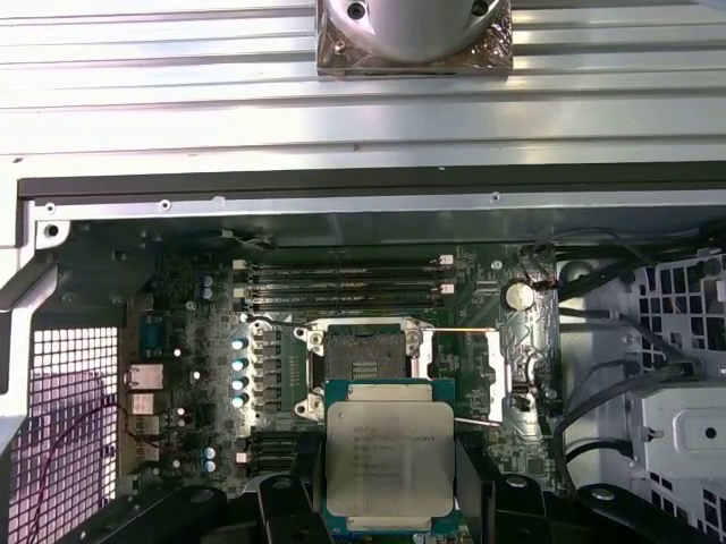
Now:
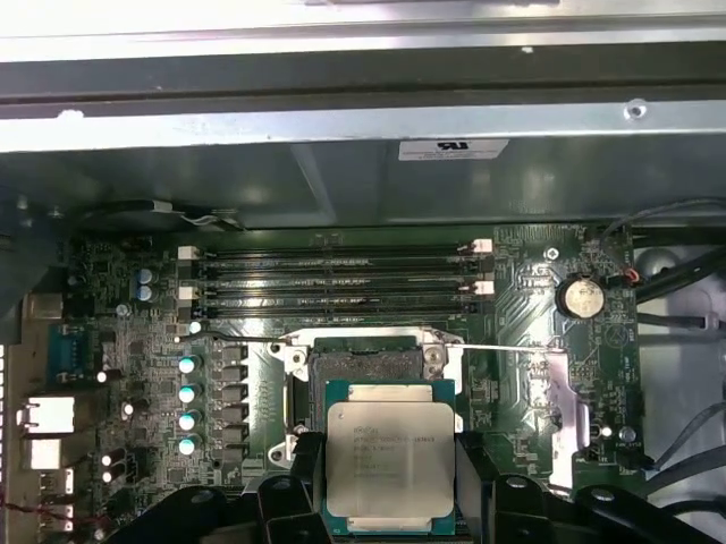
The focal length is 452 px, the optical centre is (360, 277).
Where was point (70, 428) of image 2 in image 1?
[161, 386]
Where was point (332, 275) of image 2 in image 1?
[341, 281]
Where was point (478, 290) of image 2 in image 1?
[443, 291]
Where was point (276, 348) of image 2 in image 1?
[300, 332]
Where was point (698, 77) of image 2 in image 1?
[524, 182]
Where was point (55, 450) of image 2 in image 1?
[149, 401]
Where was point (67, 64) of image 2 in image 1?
[216, 174]
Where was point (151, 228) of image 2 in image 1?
[211, 247]
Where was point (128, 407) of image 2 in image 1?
[196, 373]
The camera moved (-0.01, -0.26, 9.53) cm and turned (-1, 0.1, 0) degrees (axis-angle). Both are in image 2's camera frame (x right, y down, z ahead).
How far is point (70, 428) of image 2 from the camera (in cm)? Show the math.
Same point in image 1: (161, 386)
Lens distortion: small
Without the rotation = (161, 386) rotated by (1, -0.1, 0) degrees = (161, 378)
Parallax in x = 161 − 70 = 91 px
Pixels from centre = 161 − 360 = -199 px
Depth = (focal length × move right − pixels from centre × move ahead) ÷ parallax = (452 × (-0.01) − (-199) × 9.53) ÷ 91 = (-4.52 − (-1896.47)) ÷ 91 = 1891.95 ÷ 91 = 20.8 cm
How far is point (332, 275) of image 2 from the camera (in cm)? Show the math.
Same point in image 1: (341, 281)
Lens distortion: small
Without the rotation = (341, 281) rotated by (1, -0.1, 0) degrees = (340, 273)
Parallax in x = 340 − 332 = 8 px, too small to triangulate
Estimated depth ≈ 23.6 cm
